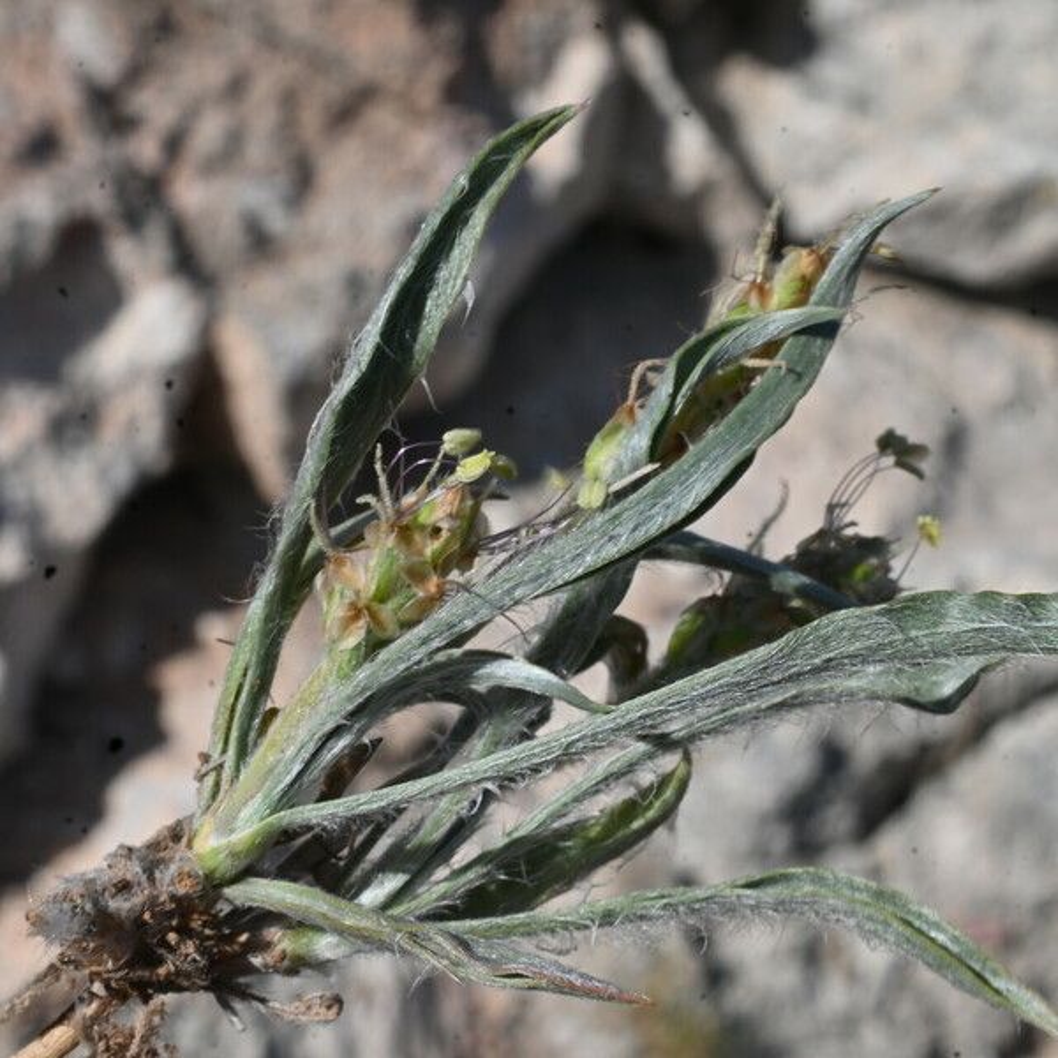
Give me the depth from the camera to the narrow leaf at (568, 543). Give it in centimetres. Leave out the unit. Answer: 10.7
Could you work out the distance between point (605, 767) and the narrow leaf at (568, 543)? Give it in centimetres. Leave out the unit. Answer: 1.2
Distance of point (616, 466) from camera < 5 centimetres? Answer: no
